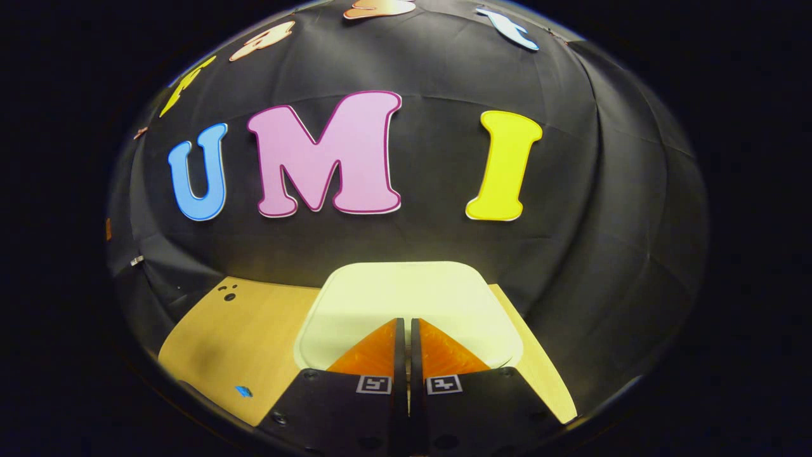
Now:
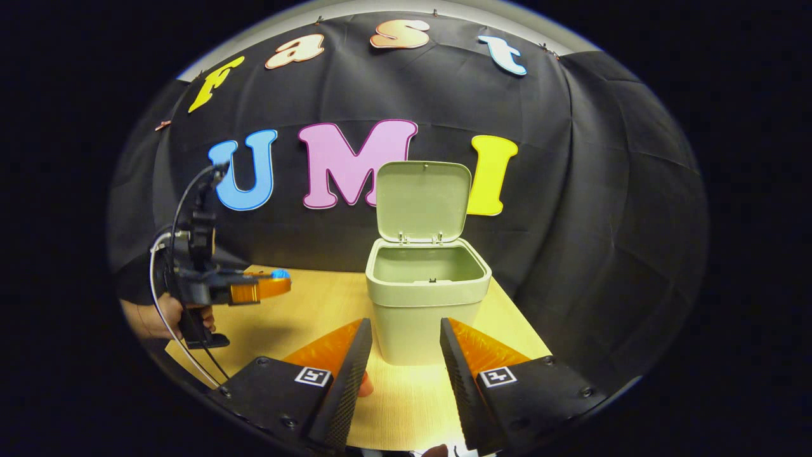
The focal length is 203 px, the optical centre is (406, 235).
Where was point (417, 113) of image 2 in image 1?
[401, 83]
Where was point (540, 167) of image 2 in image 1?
[566, 158]
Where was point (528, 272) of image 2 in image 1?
[546, 287]
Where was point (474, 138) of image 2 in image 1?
[485, 114]
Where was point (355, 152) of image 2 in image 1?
[315, 139]
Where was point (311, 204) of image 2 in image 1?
[268, 211]
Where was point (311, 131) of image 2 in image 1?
[261, 118]
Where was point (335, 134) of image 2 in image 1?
[290, 118]
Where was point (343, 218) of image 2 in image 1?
[309, 228]
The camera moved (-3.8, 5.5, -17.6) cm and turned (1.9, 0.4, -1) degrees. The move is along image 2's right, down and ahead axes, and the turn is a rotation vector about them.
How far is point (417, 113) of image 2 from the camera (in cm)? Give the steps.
Same point in image 1: (401, 83)
Lens distortion: too large to triangulate
Depth by eye ≈ 47.9 cm
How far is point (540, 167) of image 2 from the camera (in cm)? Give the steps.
Same point in image 1: (566, 158)
Lens distortion: too large to triangulate
Depth by eye ≈ 56.2 cm
